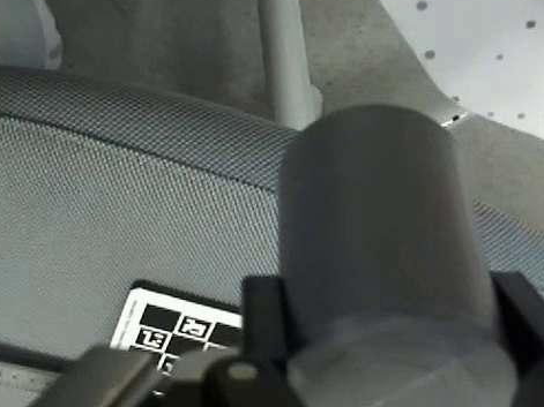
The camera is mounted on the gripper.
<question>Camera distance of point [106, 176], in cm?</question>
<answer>40.4 cm</answer>
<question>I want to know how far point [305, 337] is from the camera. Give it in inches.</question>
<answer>5.8 in</answer>
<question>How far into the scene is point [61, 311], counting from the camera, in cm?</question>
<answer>47.1 cm</answer>
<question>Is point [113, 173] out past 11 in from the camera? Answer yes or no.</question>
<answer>yes</answer>
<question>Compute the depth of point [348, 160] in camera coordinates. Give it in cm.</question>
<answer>17.7 cm</answer>
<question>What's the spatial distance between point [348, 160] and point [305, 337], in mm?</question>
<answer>44 mm</answer>
